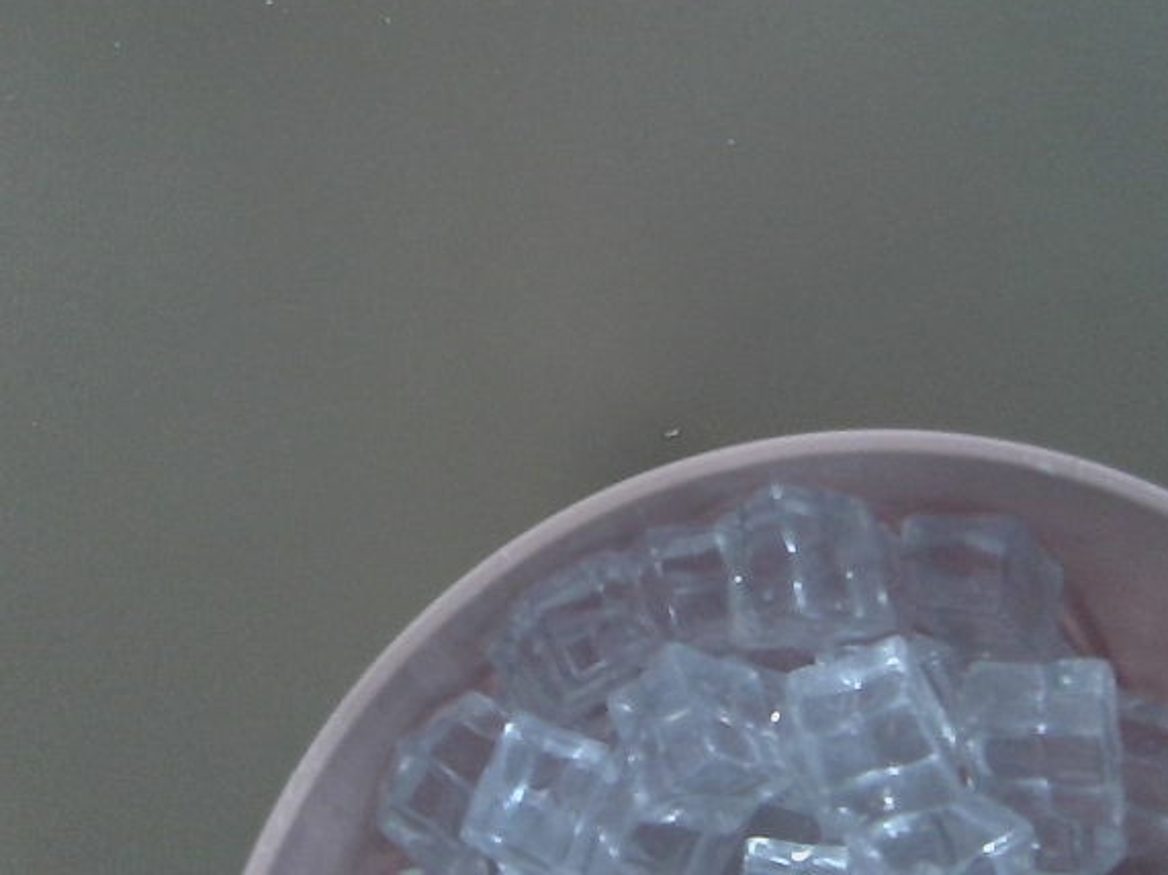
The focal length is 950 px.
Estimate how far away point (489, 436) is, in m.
0.241
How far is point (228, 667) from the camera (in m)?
0.233
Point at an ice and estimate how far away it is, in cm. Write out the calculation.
Pixel: (1040, 722)
Edges: (969, 771), (1118, 764)
Size in the image = √((1118 - 969)² + (771 - 764)²) = 149 px
Actual size ≈ 2.6 cm
Depth = focal length · actual size / size in the image = 950 · 2.6 / 149 = 16.6 cm
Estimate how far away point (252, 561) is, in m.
0.237
